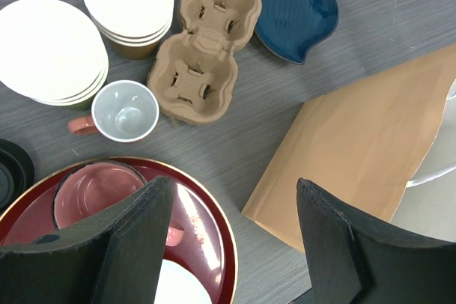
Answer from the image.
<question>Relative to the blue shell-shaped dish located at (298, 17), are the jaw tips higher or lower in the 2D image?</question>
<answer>lower</answer>
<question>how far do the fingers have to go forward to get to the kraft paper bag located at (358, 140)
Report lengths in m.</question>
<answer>0.10 metres</answer>
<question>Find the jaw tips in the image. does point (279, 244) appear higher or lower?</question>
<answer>lower</answer>
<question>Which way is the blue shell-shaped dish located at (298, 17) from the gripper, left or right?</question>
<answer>right</answer>
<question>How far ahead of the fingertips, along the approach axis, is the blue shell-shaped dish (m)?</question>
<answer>0.38 metres</answer>
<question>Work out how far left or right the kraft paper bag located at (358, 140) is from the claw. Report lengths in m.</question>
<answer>0.12 metres right</answer>
